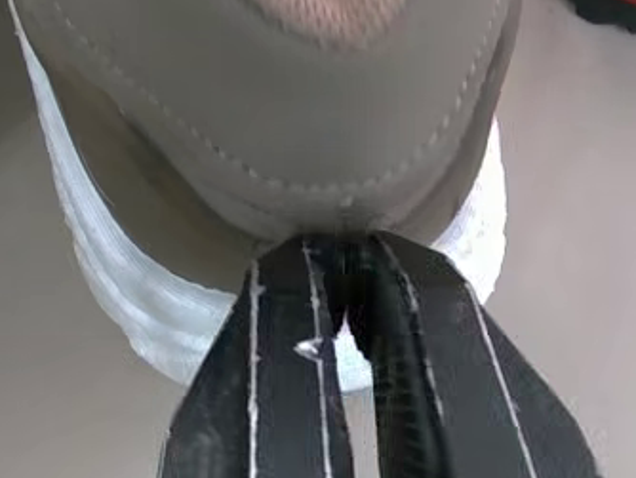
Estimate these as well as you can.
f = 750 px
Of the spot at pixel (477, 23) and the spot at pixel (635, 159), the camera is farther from the spot at pixel (635, 159).
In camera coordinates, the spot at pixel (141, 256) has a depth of 0.114 metres.
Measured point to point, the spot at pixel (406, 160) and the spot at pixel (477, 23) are 0.017 metres apart.
